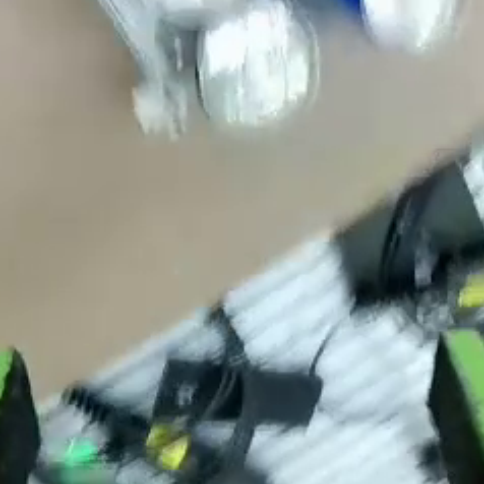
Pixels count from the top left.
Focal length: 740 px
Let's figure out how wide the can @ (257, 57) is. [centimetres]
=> Roughly 5.4 cm
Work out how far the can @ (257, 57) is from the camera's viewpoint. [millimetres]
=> Roughly 298 mm
